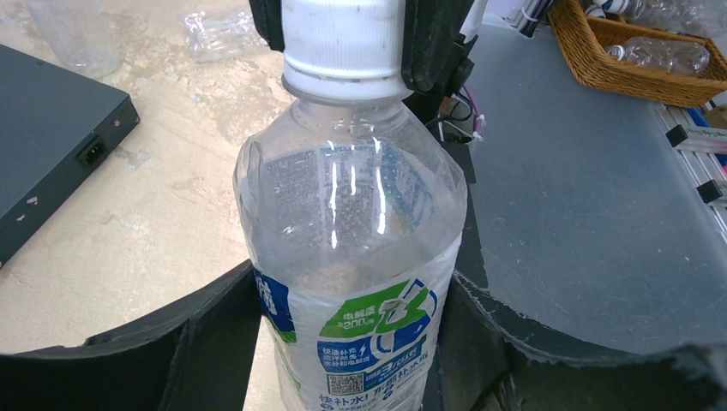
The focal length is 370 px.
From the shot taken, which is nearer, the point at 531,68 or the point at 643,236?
the point at 643,236

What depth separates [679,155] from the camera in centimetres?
62.2

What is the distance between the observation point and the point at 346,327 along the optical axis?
0.10 m

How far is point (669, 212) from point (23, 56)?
85.2cm

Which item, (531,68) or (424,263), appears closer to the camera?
(424,263)

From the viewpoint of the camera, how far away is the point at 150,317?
0.290 feet

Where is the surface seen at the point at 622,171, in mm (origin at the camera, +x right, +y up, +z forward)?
(395, 55, 569)

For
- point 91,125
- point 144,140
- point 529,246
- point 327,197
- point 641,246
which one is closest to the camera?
point 327,197

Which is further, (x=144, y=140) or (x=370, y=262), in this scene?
(x=144, y=140)

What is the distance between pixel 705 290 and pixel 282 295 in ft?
2.03

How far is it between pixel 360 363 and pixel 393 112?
7.3cm

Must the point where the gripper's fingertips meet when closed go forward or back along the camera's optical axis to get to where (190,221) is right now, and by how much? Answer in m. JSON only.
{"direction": "forward", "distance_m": 0.242}

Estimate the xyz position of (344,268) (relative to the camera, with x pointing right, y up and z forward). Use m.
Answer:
(-0.006, -0.015, 0.089)

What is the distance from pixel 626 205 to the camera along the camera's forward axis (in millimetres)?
535

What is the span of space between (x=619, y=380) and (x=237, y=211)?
40.4cm

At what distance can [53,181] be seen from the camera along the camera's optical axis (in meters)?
0.35

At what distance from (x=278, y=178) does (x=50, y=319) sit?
1.172 ft

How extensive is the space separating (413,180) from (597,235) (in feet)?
1.64

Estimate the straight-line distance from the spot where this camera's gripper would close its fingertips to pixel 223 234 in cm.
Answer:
28.4

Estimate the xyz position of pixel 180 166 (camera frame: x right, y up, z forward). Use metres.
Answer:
(-0.214, 0.046, 0.419)

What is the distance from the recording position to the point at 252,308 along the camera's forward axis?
0.404 feet

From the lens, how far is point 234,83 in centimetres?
49.8

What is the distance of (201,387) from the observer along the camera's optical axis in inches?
3.38

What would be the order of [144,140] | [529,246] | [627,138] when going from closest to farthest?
1. [144,140]
2. [529,246]
3. [627,138]

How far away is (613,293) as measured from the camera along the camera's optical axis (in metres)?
0.45

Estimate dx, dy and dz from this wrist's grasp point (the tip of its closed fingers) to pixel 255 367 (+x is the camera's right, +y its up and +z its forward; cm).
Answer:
(-9.6, -12.2, 18.7)

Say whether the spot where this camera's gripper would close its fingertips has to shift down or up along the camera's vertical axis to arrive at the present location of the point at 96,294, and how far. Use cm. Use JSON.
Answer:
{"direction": "down", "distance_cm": 5.6}
